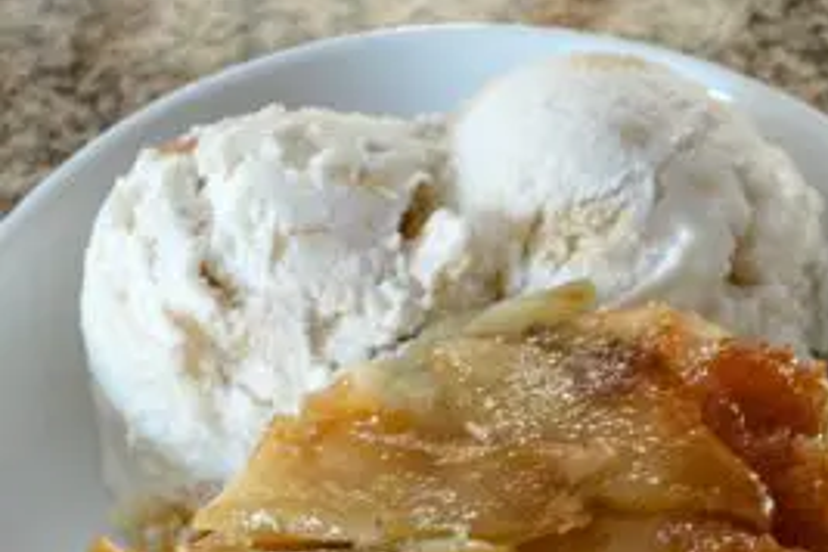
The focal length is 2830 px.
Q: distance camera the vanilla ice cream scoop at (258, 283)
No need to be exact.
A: 33 centimeters
